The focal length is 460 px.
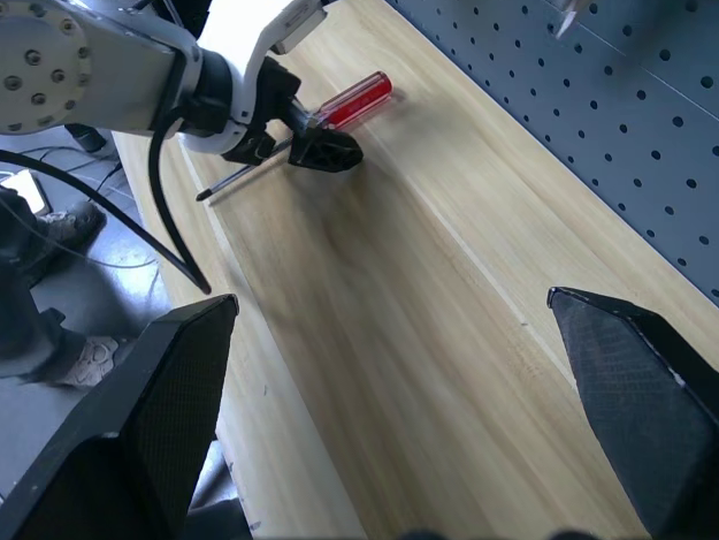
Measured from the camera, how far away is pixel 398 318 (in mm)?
291

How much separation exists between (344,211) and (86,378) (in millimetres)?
896

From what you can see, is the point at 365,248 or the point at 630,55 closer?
the point at 630,55

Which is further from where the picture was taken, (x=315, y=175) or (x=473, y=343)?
(x=315, y=175)

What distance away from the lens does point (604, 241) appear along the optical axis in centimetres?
29.7

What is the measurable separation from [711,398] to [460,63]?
1.243ft

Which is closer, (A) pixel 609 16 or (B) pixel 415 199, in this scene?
(A) pixel 609 16

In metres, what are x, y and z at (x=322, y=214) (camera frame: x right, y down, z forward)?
(-0.027, -0.041, 0.336)

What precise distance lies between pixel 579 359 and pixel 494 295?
0.655 feet

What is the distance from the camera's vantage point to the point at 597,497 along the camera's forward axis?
233 millimetres

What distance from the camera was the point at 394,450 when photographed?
10.07 inches

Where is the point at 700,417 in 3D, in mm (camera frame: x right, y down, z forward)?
(46, 20, 61)

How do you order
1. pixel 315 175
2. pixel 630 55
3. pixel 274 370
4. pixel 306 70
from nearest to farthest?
1. pixel 630 55
2. pixel 274 370
3. pixel 315 175
4. pixel 306 70

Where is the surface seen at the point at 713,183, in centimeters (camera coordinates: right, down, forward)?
(18.0, -4.4, 23.0)

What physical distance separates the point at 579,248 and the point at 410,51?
237 mm

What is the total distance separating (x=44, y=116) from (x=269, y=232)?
0.543 ft

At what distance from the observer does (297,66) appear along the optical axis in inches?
16.62

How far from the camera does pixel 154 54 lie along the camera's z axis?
21.5 centimetres

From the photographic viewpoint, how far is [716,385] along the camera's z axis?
0.064 metres

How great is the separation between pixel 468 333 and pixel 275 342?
12.3cm

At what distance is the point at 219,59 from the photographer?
249 mm

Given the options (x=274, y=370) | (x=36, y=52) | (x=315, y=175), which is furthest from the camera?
(x=315, y=175)

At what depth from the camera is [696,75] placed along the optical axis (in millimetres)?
211
